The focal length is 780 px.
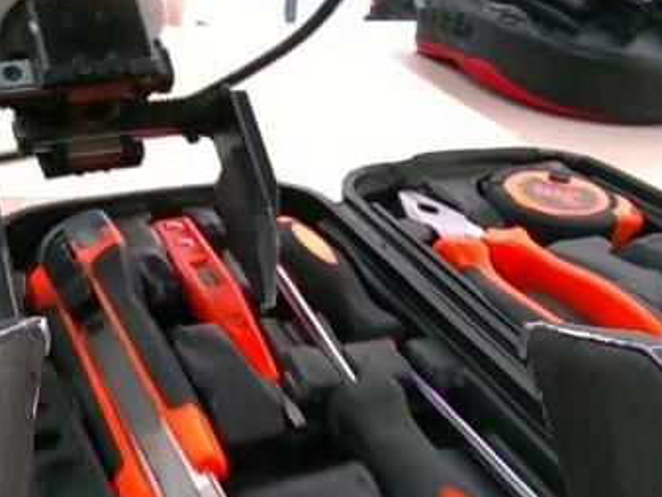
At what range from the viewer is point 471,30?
59.6 cm

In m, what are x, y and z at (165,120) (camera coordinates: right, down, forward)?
(-0.055, -0.043, 0.259)

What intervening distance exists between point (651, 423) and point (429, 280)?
0.205 meters

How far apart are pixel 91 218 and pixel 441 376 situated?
136 mm

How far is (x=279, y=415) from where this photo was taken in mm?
218

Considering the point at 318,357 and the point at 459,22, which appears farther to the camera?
the point at 459,22

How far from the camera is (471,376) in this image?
0.792 ft

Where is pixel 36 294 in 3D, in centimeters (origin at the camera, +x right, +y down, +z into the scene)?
(-9.9, 1.5, 25.2)

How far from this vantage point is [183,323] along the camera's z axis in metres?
0.270

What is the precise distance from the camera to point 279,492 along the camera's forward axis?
188 mm

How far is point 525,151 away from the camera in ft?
1.315

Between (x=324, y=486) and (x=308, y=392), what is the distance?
0.038 meters

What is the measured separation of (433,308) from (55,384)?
0.414 feet

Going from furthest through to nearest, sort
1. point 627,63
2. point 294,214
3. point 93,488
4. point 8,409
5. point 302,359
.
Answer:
point 627,63 > point 294,214 > point 302,359 > point 93,488 > point 8,409

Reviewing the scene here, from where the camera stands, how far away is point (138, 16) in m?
0.229

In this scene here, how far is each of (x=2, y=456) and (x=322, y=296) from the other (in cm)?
19.4

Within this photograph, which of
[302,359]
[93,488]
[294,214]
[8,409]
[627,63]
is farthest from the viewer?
[627,63]

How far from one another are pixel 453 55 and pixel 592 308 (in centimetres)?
37.1

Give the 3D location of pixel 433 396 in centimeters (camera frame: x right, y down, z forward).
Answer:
(3.1, 4.5, 23.5)

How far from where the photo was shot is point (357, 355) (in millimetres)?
242

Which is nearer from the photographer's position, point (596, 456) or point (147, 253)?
point (596, 456)

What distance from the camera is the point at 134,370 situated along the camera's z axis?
21.2cm
